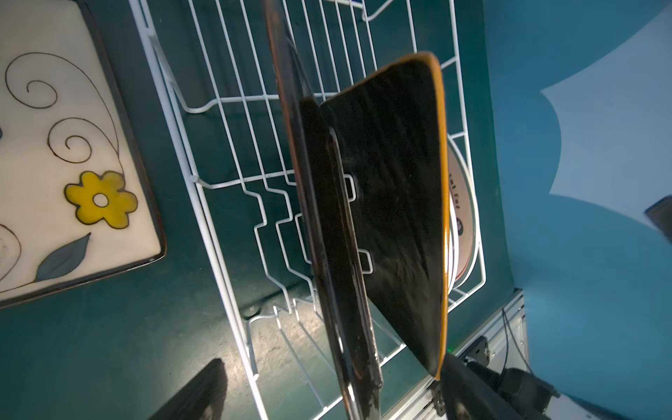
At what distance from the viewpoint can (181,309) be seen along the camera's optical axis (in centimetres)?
24.4

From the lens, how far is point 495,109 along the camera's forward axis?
21.79 inches

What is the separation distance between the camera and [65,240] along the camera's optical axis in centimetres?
19.2

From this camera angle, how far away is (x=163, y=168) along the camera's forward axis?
229 mm

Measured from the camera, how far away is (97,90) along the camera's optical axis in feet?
0.640

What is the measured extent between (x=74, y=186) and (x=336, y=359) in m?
0.250

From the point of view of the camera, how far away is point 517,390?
40.5 centimetres

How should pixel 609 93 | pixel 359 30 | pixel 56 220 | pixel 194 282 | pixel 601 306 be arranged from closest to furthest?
pixel 56 220
pixel 194 282
pixel 359 30
pixel 609 93
pixel 601 306

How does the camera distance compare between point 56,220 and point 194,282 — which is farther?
point 194,282

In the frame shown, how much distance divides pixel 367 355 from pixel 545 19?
2.217 feet

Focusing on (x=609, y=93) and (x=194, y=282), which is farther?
(x=609, y=93)

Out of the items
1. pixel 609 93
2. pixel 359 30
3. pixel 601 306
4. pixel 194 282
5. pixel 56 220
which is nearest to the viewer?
pixel 56 220

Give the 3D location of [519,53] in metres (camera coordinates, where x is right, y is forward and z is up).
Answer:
(0.396, 0.496, 0.334)

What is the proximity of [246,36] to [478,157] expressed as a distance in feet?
1.603

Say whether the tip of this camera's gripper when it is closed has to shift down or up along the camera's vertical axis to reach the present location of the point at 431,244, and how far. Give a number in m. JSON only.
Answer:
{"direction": "up", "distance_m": 0.039}

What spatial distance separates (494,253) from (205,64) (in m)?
0.655

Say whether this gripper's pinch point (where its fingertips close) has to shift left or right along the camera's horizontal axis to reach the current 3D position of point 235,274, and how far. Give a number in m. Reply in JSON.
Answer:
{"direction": "left", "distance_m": 0.111}

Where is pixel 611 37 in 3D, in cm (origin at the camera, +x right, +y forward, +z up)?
(47.7, 40.3, 29.6)

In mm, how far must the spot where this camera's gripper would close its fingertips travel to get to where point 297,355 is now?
254

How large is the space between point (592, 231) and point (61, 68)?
2.707 ft

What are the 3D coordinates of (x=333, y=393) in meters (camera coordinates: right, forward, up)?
(0.002, 0.349, -0.239)

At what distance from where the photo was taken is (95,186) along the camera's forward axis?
19.9 cm

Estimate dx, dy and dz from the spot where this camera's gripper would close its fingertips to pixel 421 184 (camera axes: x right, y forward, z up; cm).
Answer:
(4.8, 3.1, 6.9)

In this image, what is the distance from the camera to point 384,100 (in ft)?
0.427

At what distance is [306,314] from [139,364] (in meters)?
0.178

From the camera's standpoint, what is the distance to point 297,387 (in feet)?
1.044
